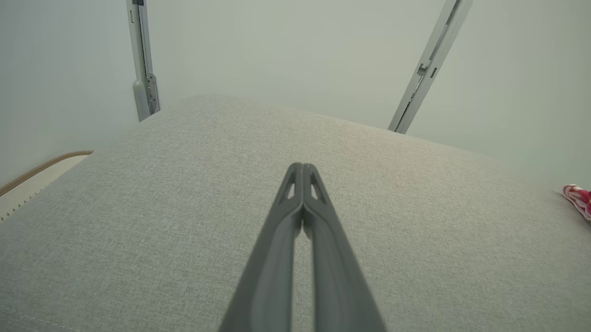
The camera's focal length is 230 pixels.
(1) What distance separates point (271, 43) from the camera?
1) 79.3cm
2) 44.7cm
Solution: 1
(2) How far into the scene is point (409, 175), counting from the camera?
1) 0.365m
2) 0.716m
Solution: 1
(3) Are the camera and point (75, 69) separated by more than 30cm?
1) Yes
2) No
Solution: 1
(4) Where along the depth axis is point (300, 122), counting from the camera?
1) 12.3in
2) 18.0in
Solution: 2
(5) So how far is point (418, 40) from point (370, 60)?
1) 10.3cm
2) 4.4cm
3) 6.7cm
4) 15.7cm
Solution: 4
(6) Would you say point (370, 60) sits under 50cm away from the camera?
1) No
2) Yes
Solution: 1
